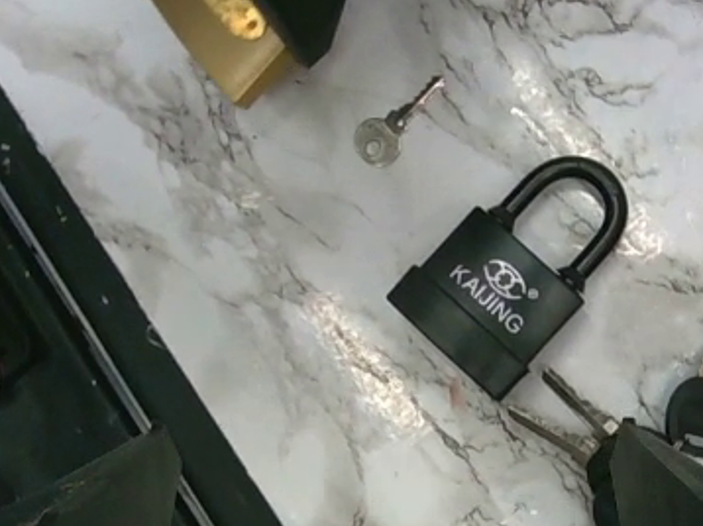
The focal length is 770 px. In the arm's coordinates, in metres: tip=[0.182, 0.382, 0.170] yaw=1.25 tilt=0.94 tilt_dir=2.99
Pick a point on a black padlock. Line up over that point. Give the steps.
Black padlock: at (486, 297)
Where the gripper would land: (496, 417)
Offset right in the picture ≈ 0.000 m
Offset up in the picture ≈ 0.043 m
Picture right, in the arm's axes = (cos(yaw), sin(yaw)) = (cos(1.25), sin(1.25)) = (0.315, 0.949)
Picture up, in the arm's axes = (-sin(yaw), cos(yaw)) = (-0.949, 0.315)
Move = offset right × picture right + offset up × picture up = 0.000 × (0.315, 0.949) + 0.043 × (-0.949, 0.315) = (-0.041, 0.014) m
Target = tip + move = (0.182, 0.382) + (-0.041, 0.014) = (0.141, 0.396) m
Distance to move = √((-0.041)² + 0.014²) = 0.043 m
Lined up before the move (within 0.02 m)? 0.043 ≥ 0.02, so no
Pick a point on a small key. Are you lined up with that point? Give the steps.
Small key: at (376, 140)
Where the gripper would land: (496, 417)
Offset right in the picture ≈ -0.045 m
Offset up in the picture ≈ 0.110 m
Picture right, in the arm's axes = (cos(yaw), sin(yaw)) = (cos(1.25), sin(1.25)) = (0.315, 0.949)
Picture up, in the arm's axes = (-sin(yaw), cos(yaw)) = (-0.949, 0.315)
Move = offset right × picture right + offset up × picture up = -0.045 × (0.315, 0.949) + 0.110 × (-0.949, 0.315) = (-0.119, -0.008) m
Target = tip + move = (0.182, 0.382) + (-0.119, -0.008) = (0.063, 0.374) m
Distance to move = √((-0.119)² + (-0.008)²) = 0.119 m
Lined up (within 0.02 m)? 0.119 ≥ 0.02, so no
